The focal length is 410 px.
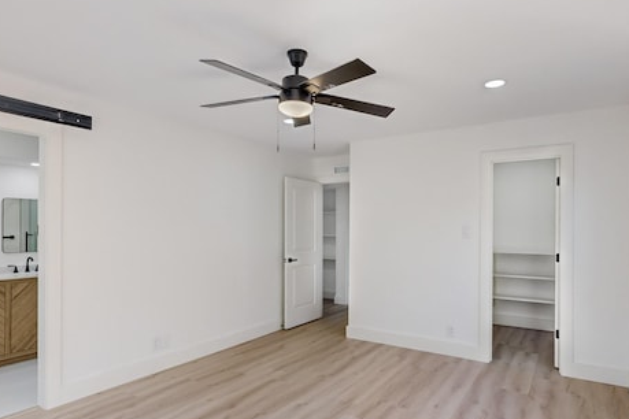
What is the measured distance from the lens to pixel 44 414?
3.00 m

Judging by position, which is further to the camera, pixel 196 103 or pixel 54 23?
pixel 196 103

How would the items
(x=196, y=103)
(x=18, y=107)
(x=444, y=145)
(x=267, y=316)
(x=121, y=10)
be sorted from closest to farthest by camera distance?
(x=121, y=10) < (x=18, y=107) < (x=196, y=103) < (x=444, y=145) < (x=267, y=316)

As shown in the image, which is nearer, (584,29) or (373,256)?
(584,29)

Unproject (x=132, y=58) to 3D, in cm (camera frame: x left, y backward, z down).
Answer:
(115, -268, -96)

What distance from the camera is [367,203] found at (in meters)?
4.93

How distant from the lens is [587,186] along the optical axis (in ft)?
11.9

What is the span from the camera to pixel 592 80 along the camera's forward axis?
293 cm

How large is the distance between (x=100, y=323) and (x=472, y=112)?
3784 mm

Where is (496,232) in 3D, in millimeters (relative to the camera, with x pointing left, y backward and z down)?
(-2629, -5762, 329)

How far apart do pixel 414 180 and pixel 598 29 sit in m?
2.51

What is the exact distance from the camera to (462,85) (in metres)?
3.08

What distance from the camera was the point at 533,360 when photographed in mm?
4090

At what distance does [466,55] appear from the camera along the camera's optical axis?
255cm

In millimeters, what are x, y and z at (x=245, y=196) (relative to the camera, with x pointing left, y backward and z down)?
(819, -4955, -150)

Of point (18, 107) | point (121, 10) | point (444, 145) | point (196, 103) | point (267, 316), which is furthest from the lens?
point (267, 316)

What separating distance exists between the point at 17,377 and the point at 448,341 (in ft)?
13.7

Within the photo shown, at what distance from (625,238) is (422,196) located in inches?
74.8

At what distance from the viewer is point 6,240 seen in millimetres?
4732

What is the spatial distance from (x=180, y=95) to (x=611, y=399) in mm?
4255

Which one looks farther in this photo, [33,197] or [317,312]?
[317,312]

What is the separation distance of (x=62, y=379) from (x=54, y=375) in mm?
79

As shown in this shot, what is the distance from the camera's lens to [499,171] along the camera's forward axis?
570 centimetres
